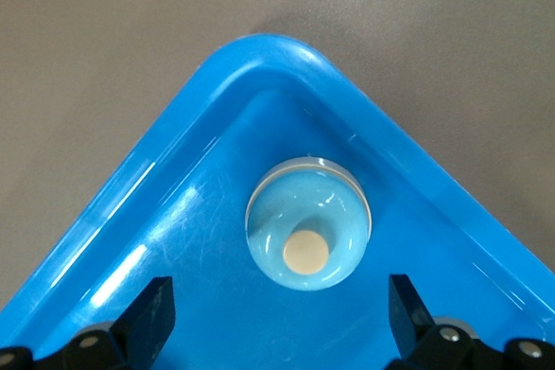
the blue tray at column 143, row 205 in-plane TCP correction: left 3 inches; up 1 inch
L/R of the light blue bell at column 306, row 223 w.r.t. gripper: right
